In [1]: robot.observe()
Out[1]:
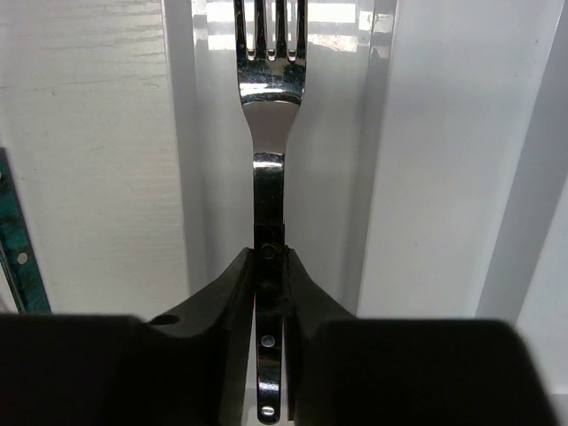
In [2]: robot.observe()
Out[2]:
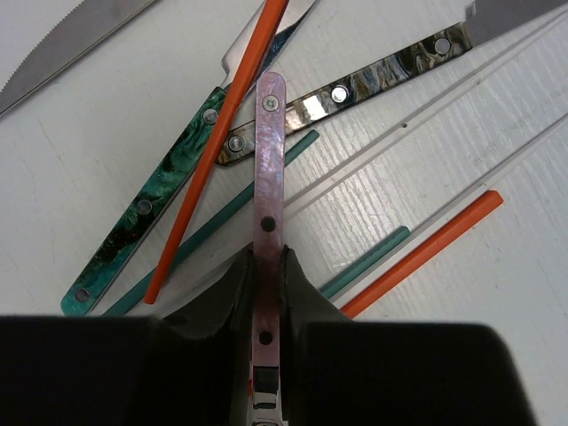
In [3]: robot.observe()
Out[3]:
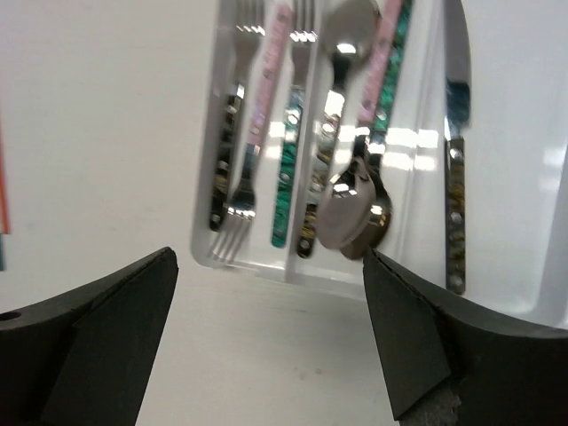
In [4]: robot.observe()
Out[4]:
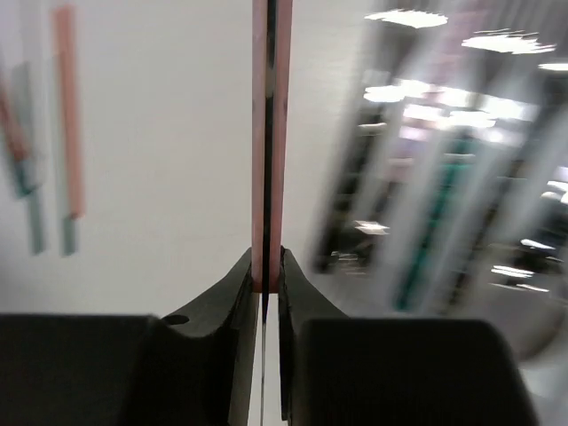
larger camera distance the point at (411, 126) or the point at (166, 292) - the point at (166, 292)
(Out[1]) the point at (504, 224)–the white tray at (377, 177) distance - 8 centimetres
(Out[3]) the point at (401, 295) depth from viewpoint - 10 centimetres
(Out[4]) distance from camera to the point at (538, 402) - 22 centimetres
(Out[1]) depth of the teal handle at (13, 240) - 18 centimetres
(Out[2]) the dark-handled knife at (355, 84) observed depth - 14 centimetres
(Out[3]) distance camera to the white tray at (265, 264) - 30 centimetres
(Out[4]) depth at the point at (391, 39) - 21 centimetres
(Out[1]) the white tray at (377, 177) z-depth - 17 centimetres
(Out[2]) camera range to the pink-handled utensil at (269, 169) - 13 centimetres
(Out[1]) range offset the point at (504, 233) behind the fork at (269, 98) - 7 centimetres
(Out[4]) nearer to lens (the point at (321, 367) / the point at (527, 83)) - the point at (321, 367)
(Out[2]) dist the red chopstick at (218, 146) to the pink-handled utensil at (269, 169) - 2 centimetres
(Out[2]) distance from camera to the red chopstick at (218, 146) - 14 centimetres
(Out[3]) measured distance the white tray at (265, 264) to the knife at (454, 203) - 16 centimetres
